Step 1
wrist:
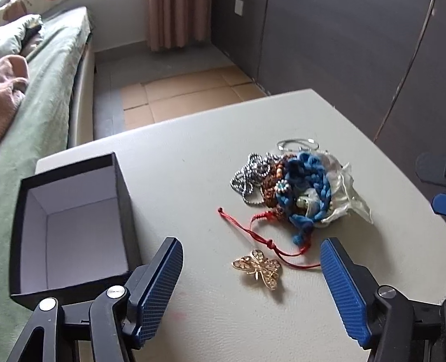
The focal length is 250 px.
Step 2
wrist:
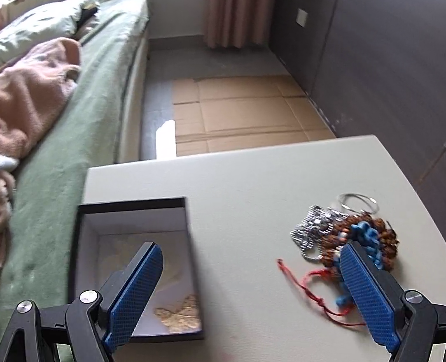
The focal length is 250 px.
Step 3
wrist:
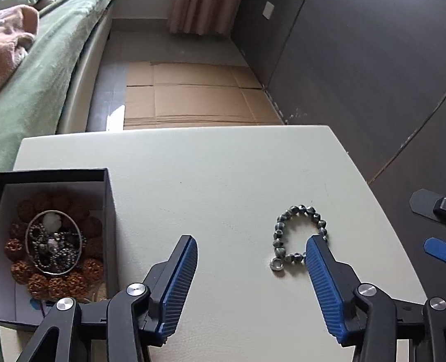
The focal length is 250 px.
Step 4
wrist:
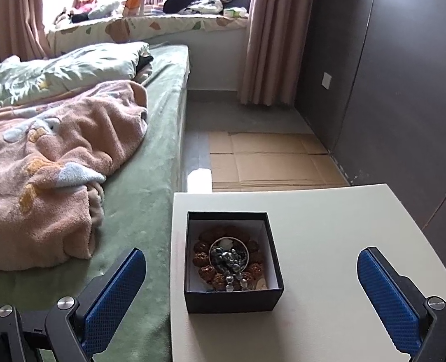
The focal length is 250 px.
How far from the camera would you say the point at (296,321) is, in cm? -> 26.1 cm
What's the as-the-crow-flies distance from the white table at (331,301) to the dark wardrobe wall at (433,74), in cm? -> 80.5 cm
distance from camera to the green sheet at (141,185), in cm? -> 43.4 cm
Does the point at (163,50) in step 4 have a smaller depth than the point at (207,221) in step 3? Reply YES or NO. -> NO
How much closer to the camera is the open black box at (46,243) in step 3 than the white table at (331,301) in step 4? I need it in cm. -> 12.8 cm
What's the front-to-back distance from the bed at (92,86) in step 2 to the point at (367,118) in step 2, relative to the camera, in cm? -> 34.9 cm
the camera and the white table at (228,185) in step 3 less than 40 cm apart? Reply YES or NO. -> YES
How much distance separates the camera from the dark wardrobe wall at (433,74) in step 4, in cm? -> 56.5 cm
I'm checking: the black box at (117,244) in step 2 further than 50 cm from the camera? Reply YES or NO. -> NO
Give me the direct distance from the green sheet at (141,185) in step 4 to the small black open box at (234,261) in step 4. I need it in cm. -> 22.8 cm
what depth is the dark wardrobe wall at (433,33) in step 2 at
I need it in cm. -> 41.4 cm
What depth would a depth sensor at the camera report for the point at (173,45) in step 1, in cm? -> 145.5 cm
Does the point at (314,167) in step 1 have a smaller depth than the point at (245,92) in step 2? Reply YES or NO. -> YES
